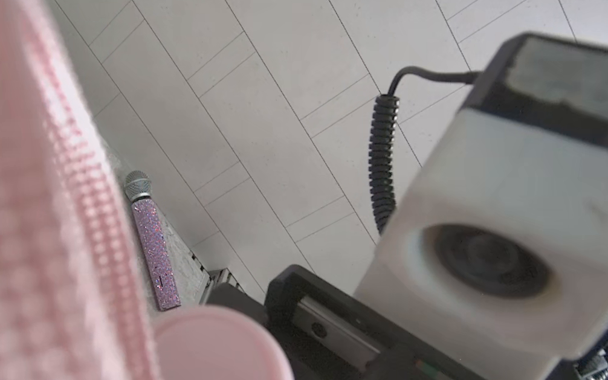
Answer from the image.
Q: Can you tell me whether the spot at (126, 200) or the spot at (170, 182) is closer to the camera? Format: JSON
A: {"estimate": "spot at (126, 200)"}
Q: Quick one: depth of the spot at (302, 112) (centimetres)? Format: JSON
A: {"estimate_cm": 73.9}
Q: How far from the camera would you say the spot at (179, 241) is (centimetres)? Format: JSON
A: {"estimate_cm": 77.3}
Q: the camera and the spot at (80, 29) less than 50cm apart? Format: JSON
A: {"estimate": false}
